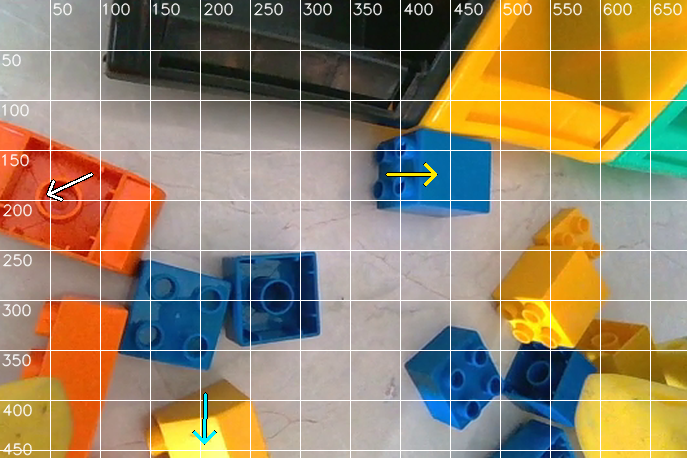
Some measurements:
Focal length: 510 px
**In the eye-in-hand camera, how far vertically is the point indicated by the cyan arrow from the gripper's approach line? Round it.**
down by 0.07m

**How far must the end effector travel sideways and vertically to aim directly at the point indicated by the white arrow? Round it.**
left by 0.09m and up by 0.01m

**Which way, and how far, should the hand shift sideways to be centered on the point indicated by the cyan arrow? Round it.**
left by 0.04m

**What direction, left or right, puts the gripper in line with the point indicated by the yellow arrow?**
right

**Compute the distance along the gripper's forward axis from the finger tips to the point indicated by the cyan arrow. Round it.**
0.05m

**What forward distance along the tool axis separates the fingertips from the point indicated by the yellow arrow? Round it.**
0.13m

